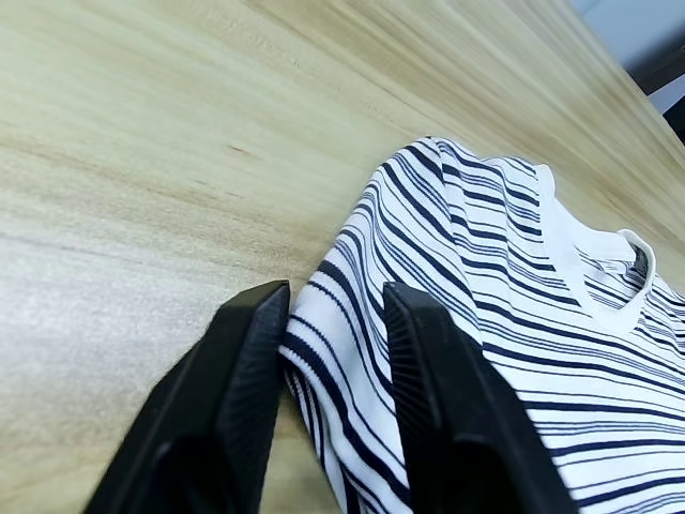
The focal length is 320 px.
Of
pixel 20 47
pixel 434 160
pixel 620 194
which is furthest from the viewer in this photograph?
pixel 620 194

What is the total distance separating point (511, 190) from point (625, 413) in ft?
0.484

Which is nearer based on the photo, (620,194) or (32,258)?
(32,258)

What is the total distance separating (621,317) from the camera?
23.2 cm

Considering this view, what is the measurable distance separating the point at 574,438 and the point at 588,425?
15mm

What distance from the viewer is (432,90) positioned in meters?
0.223

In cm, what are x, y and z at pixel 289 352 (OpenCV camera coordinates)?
(-1.6, 2.2, 9.4)

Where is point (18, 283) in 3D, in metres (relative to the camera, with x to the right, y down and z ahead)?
(-0.081, 0.002, 0.080)

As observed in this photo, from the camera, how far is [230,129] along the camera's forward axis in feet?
0.412

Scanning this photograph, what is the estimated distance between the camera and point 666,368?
237 mm

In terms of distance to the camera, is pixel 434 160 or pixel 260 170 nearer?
pixel 260 170

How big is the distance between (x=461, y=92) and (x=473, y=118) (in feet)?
0.073

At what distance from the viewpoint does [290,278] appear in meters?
0.116

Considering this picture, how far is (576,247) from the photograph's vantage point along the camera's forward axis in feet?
0.772

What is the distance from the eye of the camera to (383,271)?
0.128m

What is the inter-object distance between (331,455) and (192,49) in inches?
6.16

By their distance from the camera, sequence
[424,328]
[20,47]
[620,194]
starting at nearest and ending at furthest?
[424,328]
[20,47]
[620,194]

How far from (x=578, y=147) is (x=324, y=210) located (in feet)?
1.072

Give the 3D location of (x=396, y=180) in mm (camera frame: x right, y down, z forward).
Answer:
(26, -48, 163)

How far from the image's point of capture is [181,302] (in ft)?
0.317

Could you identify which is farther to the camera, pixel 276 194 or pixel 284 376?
pixel 276 194

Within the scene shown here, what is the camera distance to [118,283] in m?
0.090

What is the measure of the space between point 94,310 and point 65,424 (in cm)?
2.8
